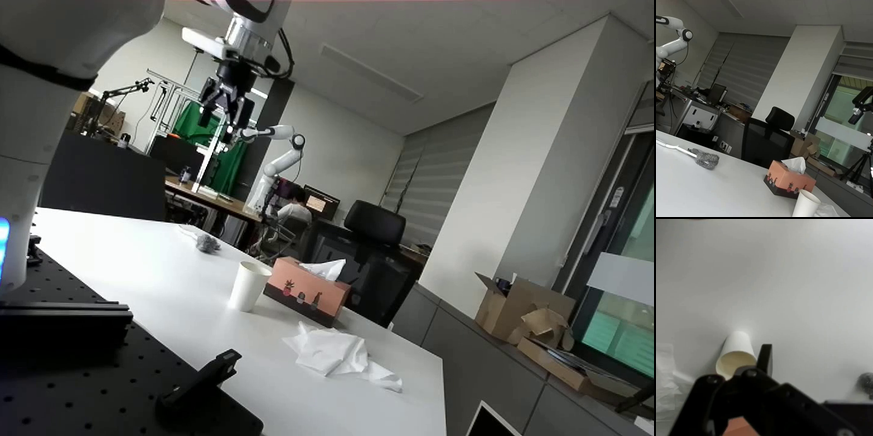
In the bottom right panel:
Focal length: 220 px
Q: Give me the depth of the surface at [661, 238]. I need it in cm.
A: 46.2 centimetres from the camera.
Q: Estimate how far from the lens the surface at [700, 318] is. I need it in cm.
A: Looks like 54.5 centimetres.
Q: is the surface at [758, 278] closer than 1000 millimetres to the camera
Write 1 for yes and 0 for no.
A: 1
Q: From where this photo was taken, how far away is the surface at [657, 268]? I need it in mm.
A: Roughly 487 millimetres from the viewpoint.
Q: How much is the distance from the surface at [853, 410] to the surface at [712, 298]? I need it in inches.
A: The distance is about 18.7 inches.
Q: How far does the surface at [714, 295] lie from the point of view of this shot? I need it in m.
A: Depth: 0.522 metres.
